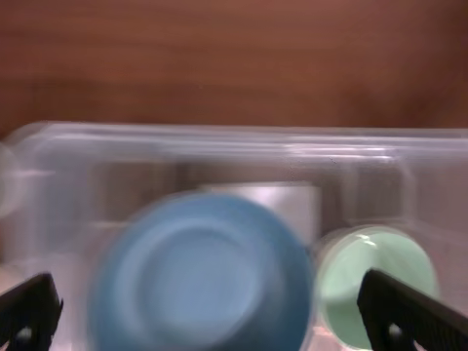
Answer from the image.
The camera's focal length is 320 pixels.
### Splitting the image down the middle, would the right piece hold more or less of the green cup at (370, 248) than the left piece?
more

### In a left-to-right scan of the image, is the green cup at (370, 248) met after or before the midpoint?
after

